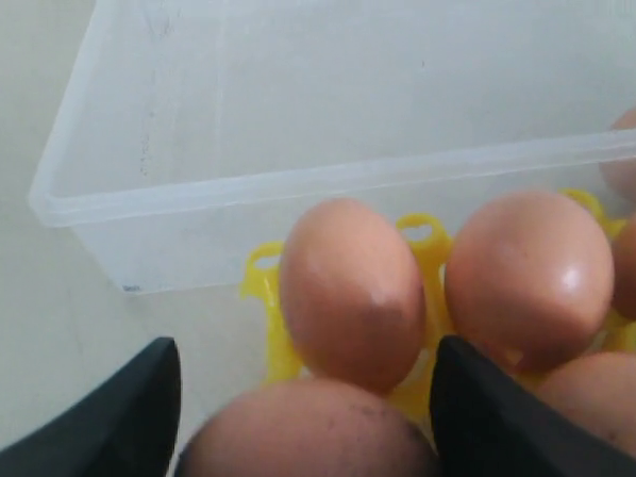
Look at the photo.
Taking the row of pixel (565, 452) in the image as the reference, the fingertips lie above it.
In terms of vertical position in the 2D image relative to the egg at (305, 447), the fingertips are further up.
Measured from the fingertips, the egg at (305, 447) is 32 mm away.
